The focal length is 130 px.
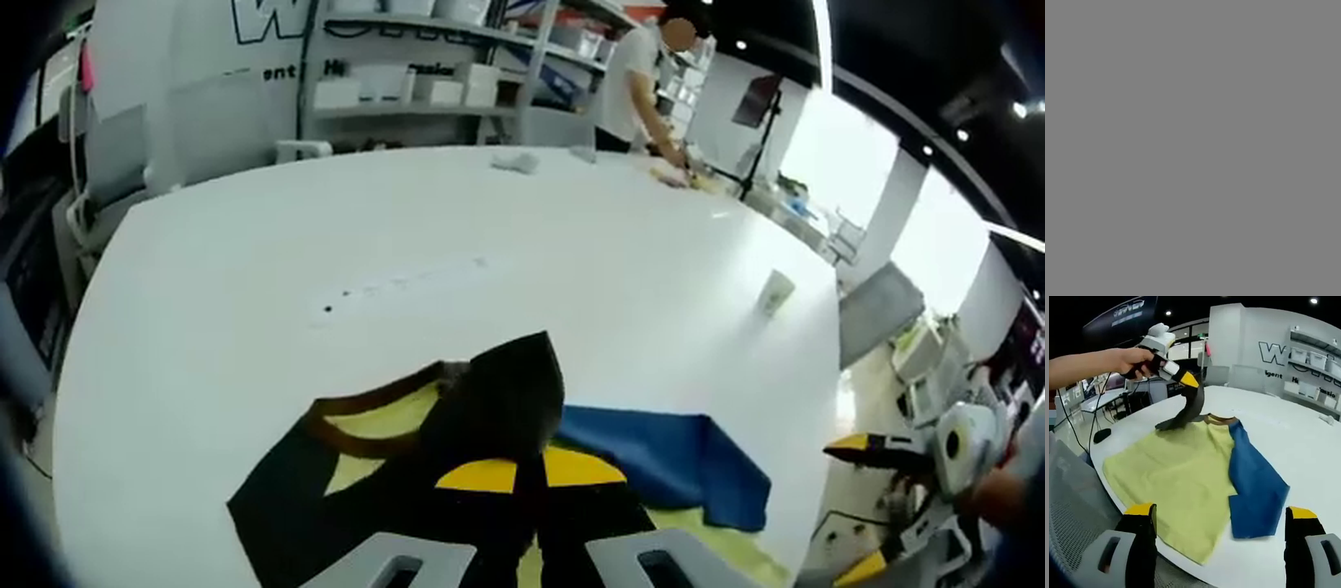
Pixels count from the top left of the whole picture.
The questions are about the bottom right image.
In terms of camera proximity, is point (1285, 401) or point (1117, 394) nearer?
point (1117, 394)

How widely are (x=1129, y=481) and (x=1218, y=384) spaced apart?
8.327 ft

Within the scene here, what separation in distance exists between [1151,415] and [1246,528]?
61.1cm

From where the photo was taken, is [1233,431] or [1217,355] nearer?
[1233,431]

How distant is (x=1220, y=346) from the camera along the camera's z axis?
2107 millimetres

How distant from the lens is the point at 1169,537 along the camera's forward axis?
0.16m

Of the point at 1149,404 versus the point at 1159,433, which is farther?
the point at 1149,404

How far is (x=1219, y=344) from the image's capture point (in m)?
2.10

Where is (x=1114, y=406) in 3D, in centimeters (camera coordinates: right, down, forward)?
(-260.9, -112.0, 344.9)

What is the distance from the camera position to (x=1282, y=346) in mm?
1552

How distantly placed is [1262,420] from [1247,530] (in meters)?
0.47

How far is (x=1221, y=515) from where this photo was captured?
0.19m

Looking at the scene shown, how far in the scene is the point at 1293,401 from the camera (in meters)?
1.86

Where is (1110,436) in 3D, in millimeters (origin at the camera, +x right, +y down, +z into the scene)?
(-374, -27, 473)

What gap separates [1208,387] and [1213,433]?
869 millimetres

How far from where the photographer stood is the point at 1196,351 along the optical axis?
123.16 inches

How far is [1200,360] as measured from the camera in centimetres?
239.7

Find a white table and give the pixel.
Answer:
[1331,460]
